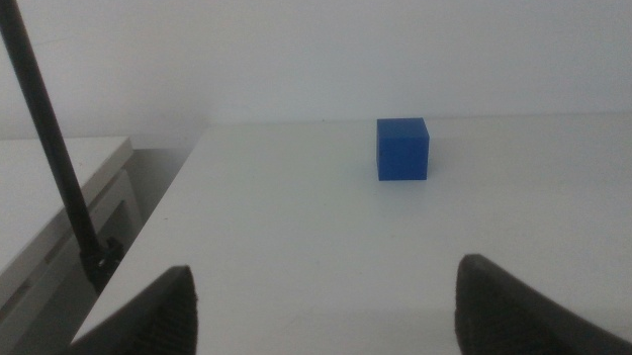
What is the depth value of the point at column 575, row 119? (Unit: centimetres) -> 58.6
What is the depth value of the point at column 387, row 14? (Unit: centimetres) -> 55.5
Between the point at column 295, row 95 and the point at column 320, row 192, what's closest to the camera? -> point at column 320, row 192
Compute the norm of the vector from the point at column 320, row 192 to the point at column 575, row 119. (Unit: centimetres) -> 35.9
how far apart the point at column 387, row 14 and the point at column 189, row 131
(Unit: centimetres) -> 31.3
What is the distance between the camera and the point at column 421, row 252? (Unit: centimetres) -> 38.0
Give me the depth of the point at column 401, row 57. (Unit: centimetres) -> 57.8
